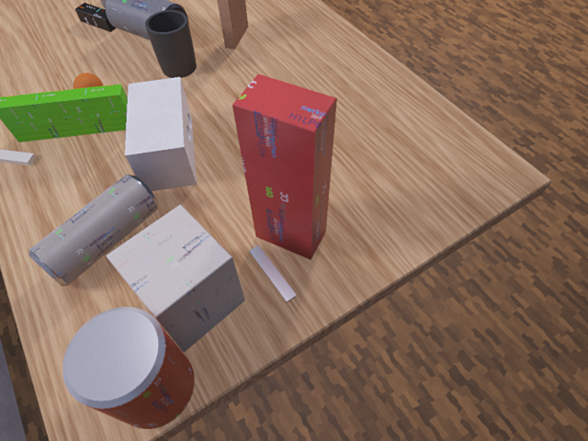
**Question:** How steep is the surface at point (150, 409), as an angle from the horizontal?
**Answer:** 90°

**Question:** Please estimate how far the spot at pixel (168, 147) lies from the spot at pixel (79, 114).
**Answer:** 17.2 cm

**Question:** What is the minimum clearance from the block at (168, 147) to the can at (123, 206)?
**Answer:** 0.6 cm

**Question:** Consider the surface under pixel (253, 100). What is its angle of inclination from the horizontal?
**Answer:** 0°

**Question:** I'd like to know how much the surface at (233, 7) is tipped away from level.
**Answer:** 89°

